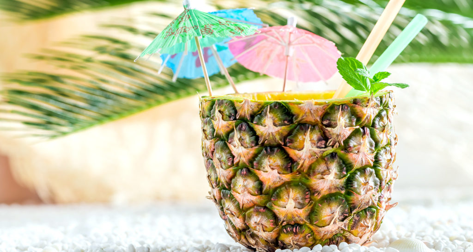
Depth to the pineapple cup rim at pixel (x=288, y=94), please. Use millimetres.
431 mm
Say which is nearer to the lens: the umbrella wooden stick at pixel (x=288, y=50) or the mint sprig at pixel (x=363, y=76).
The mint sprig
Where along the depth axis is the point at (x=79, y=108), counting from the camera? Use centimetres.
58.7 cm
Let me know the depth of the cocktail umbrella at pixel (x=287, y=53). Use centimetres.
42.7 cm
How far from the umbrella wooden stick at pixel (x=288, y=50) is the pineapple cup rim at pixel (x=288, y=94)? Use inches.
1.2 in
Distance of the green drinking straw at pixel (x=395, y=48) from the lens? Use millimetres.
386 mm
